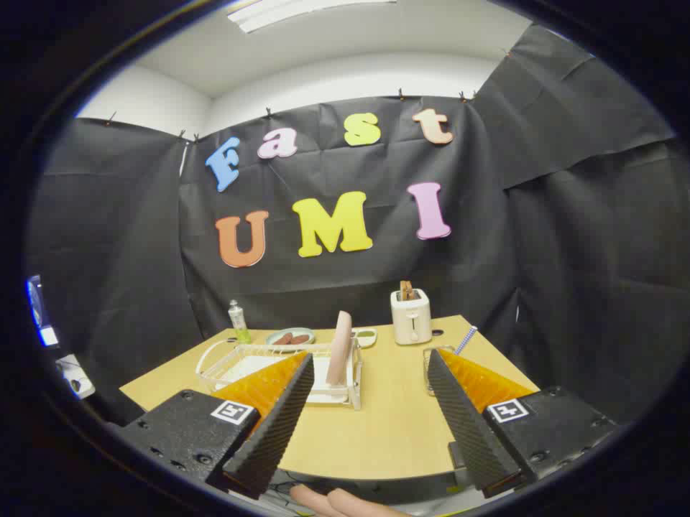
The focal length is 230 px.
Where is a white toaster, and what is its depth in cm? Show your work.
Position in the image: (410, 319)
Endpoints: (392, 319), (429, 314)
Size in the image = sqrt((429 - 392)^2 + (319 - 314)^2) = 37 px
Actual size: about 11.9 cm
Distance = focal length * actual size / size in the image = 230 * 11.9 / 37 = 74.0 cm
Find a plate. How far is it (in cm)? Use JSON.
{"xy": [339, 347], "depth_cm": 43.9}
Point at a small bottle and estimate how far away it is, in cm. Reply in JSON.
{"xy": [238, 321], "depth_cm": 76.0}
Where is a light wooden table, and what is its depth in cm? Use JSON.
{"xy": [380, 431], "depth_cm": 31.6}
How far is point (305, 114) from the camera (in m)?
0.998
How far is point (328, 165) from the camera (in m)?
1.028
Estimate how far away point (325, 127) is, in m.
1.011
